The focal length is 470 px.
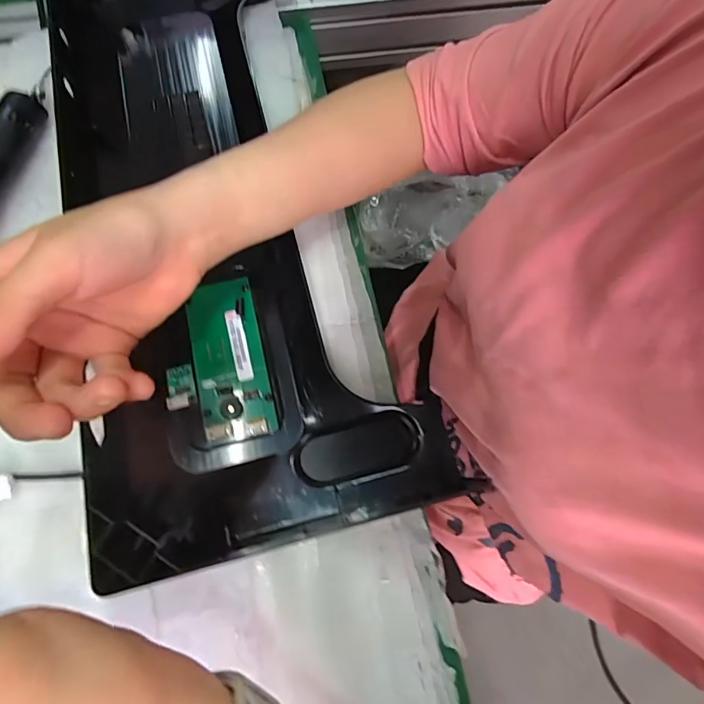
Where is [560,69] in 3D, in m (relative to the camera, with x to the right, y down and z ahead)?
(0.108, -0.149, 0.232)

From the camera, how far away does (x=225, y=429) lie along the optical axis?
29.9 centimetres

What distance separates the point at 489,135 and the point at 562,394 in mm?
167

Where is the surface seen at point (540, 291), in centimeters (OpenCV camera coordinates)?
(9.4, -3.3, 23.9)

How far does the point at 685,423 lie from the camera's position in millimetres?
184

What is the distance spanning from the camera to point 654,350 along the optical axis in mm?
190

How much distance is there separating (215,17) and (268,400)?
35.0 cm

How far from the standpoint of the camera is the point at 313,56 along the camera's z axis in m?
0.398

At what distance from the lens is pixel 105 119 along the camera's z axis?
0.332 m

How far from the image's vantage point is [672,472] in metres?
0.191

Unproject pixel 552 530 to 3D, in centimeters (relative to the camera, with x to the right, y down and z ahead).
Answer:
(9.8, 8.5, 24.8)

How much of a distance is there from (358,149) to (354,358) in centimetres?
14.3

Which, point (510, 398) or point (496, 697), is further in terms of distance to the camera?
point (496, 697)

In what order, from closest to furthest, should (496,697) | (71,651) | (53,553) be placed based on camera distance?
(71,651)
(53,553)
(496,697)

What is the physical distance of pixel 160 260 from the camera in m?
0.209

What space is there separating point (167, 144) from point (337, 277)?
19.1cm

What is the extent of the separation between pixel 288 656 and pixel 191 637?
2.23 inches

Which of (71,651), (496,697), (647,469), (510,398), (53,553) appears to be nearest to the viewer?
(71,651)

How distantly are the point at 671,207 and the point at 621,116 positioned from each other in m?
0.055

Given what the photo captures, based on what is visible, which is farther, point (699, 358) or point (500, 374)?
point (500, 374)

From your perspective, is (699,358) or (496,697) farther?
(496,697)

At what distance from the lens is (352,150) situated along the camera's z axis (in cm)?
28.8

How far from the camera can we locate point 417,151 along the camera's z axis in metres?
0.324
